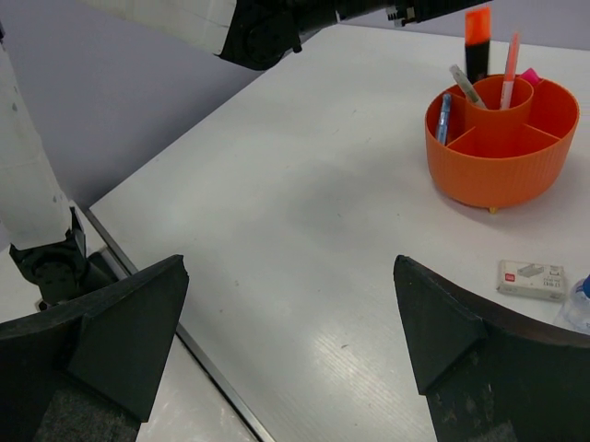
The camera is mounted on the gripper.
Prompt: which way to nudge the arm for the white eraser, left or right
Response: Right.

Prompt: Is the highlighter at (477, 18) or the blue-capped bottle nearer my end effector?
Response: The blue-capped bottle.

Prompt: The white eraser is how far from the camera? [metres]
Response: 0.338 m.

